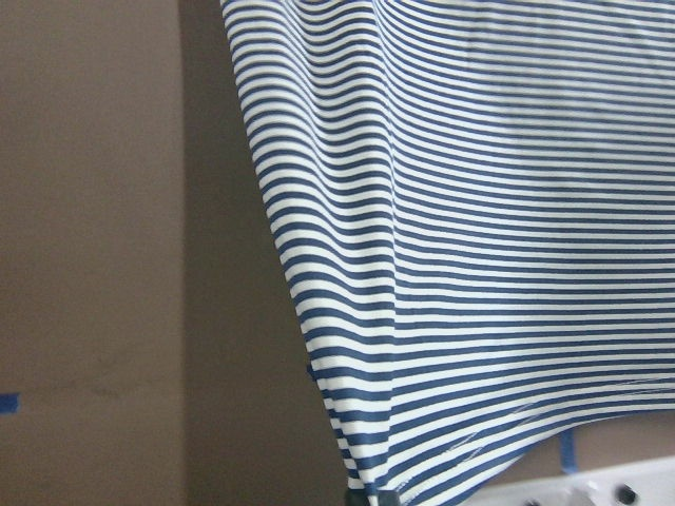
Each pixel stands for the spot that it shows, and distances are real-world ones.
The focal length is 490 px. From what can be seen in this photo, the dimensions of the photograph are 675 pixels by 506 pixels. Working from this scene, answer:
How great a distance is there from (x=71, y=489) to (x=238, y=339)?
12.9 centimetres

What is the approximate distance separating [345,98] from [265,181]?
0.09 m

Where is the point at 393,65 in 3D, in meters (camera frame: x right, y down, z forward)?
(0.038, -0.129, 0.332)

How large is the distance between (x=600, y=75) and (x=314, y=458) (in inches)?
13.48

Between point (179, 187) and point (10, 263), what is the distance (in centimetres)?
10.8

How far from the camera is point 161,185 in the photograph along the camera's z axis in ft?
1.01

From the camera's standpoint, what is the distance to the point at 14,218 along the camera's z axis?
0.29 metres

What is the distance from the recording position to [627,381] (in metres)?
0.30

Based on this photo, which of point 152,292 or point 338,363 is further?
point 152,292

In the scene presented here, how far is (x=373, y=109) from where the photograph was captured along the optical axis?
0.850 feet

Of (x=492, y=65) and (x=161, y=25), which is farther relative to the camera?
(x=492, y=65)

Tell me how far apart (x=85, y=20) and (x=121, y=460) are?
10.51 inches

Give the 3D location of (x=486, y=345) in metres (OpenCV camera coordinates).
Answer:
(0.088, 0.053, 0.291)

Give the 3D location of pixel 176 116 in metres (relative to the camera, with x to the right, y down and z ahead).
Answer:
(-0.101, -0.087, 0.307)

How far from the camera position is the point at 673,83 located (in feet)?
1.22

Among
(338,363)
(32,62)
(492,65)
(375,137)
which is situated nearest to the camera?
(338,363)

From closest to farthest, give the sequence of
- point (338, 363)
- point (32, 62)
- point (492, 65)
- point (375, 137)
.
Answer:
point (338, 363) < point (375, 137) < point (32, 62) < point (492, 65)

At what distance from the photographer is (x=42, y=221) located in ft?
0.96

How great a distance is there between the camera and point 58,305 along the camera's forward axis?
0.966ft

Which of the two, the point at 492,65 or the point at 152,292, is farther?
the point at 492,65

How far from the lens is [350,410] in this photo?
0.542 ft

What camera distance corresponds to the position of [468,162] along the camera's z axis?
0.33 metres

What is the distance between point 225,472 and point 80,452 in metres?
0.09
